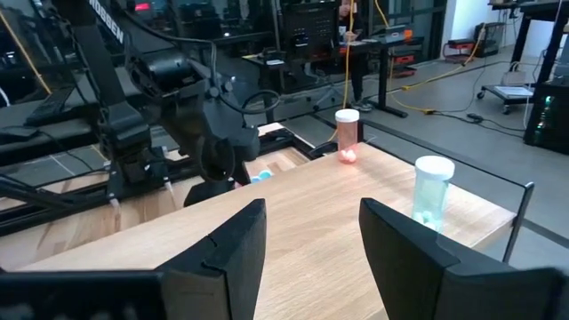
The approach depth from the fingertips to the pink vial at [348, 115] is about twenty-three centimetres.
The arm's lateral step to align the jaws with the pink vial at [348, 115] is six centimetres right.
